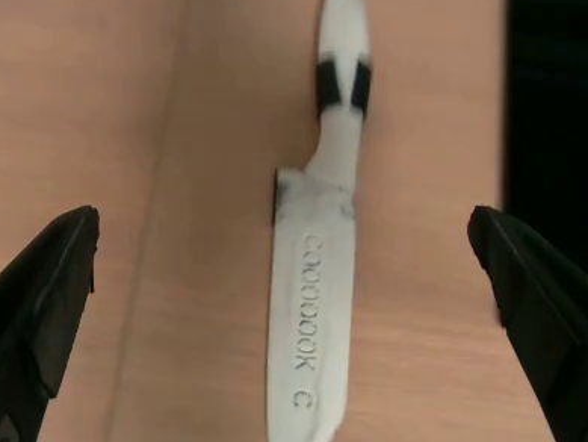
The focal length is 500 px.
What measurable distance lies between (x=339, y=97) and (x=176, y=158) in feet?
0.342

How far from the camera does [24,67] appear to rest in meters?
0.296

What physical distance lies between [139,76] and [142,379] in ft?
0.604

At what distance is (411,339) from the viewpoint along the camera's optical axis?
28.4cm

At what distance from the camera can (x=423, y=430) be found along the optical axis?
27.3cm

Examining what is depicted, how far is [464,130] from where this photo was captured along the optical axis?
0.323 metres

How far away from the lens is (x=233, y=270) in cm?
28.1

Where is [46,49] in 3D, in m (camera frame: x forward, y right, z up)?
(0.301, -0.158, 0.110)

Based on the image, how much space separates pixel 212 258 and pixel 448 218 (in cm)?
14.4

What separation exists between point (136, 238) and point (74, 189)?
4.8cm

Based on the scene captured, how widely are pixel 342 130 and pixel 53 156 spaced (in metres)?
0.173

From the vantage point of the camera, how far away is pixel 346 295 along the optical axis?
0.273 meters

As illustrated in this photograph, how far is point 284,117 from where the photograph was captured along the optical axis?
311 millimetres

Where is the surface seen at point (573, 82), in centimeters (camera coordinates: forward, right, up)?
(34.4, 18.5, 9.2)

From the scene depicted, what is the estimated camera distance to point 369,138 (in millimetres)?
314

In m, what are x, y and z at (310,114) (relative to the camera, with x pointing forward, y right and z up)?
(0.313, 0.010, 0.067)

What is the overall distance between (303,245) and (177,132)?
0.344 ft

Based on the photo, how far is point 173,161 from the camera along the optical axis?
0.294 metres
